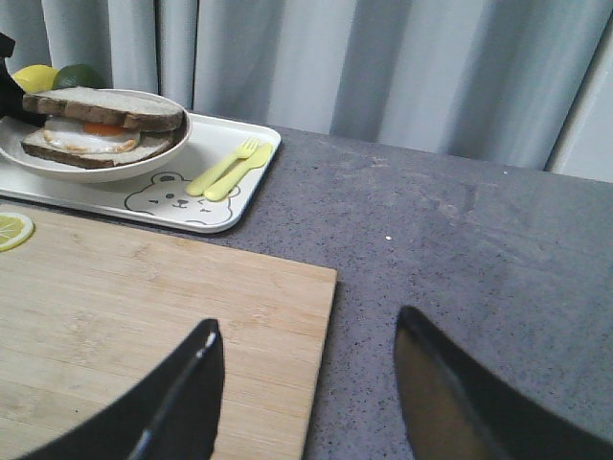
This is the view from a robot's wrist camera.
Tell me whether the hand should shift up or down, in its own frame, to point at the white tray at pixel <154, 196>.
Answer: down
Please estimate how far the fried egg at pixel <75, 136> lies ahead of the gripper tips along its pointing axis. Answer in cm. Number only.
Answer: 38.0
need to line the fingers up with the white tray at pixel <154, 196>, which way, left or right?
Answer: left
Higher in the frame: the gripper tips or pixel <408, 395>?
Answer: the gripper tips
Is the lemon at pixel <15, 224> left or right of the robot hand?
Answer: left
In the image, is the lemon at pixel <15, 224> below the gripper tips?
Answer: no
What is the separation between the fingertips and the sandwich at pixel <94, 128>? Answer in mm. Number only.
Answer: 445
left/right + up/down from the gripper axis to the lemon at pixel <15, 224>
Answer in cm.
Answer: 25.8 left, 8.1 down
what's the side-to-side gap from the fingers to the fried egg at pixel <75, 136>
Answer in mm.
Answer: 237 left
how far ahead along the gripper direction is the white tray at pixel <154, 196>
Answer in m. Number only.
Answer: 0.390
